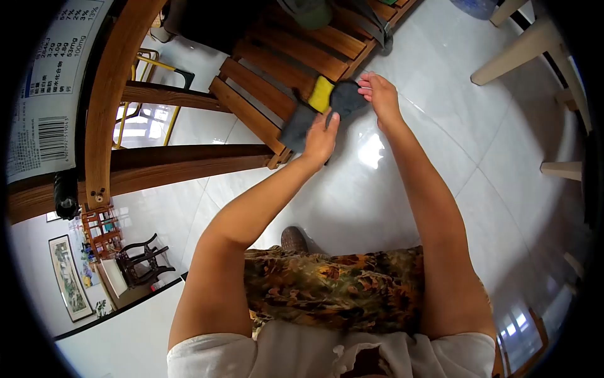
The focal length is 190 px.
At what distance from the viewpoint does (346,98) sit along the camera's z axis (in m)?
0.429

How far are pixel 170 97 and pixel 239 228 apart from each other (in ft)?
1.511

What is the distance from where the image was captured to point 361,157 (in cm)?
55.9

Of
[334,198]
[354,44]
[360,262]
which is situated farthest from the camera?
[334,198]

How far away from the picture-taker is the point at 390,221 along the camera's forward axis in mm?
553

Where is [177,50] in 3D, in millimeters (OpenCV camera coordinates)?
(-853, -873, 889)

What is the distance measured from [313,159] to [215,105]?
475 mm

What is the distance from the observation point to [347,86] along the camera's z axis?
0.428 m

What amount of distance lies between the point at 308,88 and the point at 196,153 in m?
0.639

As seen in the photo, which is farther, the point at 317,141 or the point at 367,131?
the point at 367,131

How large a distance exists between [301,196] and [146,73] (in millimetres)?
1653

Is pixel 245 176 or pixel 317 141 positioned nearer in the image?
pixel 317 141

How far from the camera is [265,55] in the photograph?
50.1 cm

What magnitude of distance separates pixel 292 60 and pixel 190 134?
681 millimetres

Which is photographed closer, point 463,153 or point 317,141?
point 317,141

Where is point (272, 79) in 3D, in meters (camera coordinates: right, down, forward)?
(-0.087, -0.285, 0.502)

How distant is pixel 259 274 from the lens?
0.310 m

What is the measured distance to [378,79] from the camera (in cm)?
33.4

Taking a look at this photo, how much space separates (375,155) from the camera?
54.4cm

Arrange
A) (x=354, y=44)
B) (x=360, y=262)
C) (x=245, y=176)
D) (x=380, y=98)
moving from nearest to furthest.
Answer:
1. (x=380, y=98)
2. (x=360, y=262)
3. (x=354, y=44)
4. (x=245, y=176)

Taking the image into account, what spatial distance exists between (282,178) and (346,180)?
297 millimetres

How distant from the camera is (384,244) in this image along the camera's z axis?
0.578m

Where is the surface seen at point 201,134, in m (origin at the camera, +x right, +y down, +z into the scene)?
(-0.482, -0.211, 0.820)
